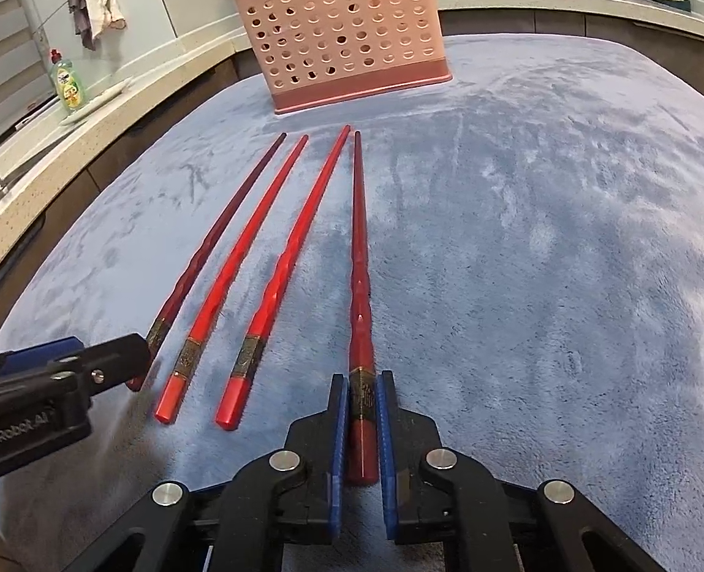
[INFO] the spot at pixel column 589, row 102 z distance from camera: 23.4 cm
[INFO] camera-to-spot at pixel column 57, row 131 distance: 72.6 cm
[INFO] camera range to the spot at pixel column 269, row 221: 21.6 cm
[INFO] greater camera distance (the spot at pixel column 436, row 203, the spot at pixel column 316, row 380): The spot at pixel column 436, row 203
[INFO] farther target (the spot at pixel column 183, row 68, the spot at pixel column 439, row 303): The spot at pixel column 183, row 68
